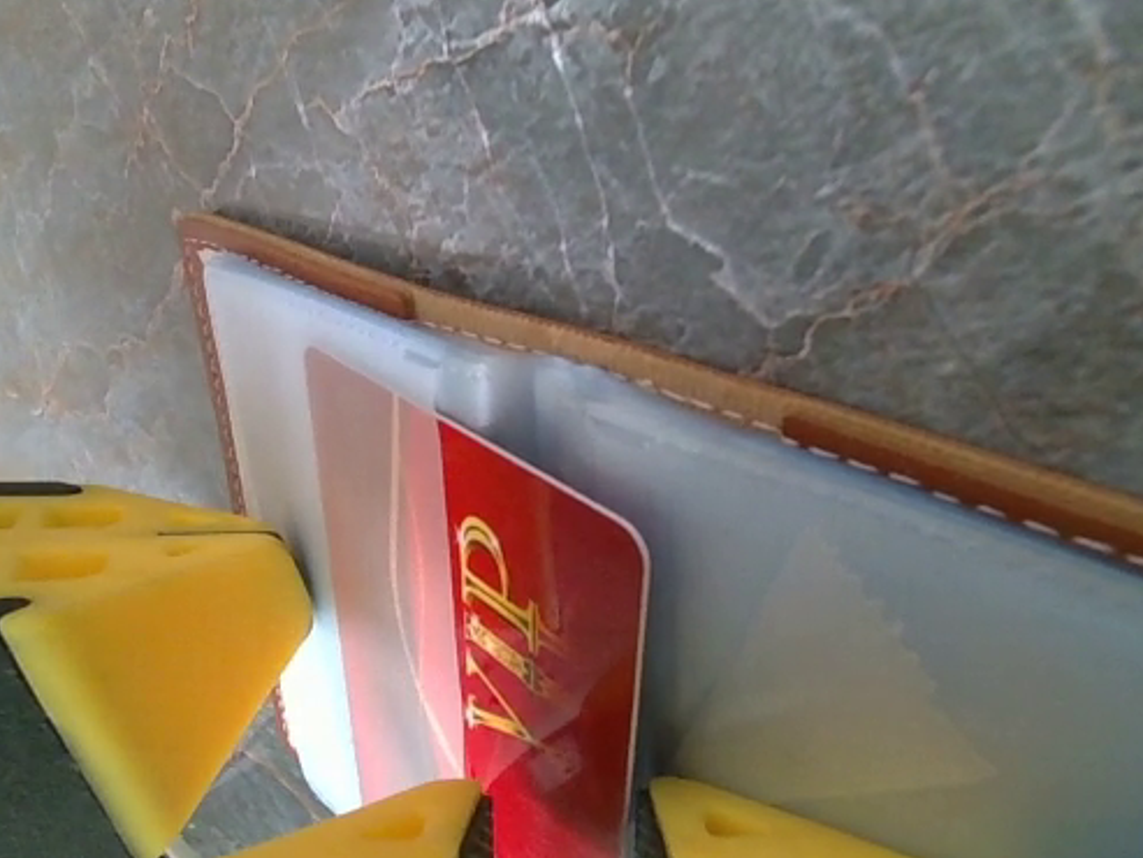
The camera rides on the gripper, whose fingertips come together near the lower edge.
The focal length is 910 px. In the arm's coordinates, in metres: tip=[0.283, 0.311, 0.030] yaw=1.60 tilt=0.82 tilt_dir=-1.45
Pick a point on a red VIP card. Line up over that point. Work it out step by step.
Red VIP card: pixel (520, 624)
Going straight down, the gripper lands at: (582, 806)
Offset right in the image ~ -0.009 m
Offset up in the image ~ 0.018 m
Image right, in the arm's axes = (cos(yaw), sin(yaw)) = (cos(1.60), sin(1.60)) = (-0.029, 1.000)
Image up, in the arm's axes = (-sin(yaw), cos(yaw)) = (-1.000, -0.029)
Move = offset right * image right + offset up * image up = -0.009 * (-0.029, 1.000) + 0.018 * (-1.000, -0.029) = (-0.018, -0.010) m
New position = tip + move = (0.283, 0.311) + (-0.018, -0.010) = (0.265, 0.301) m
Length of the move = sqrt((-0.018)**2 + (-0.010)**2) = 0.021 m
Lined up before the move (within 0.02 m)? 0.021 >= 0.02, so no
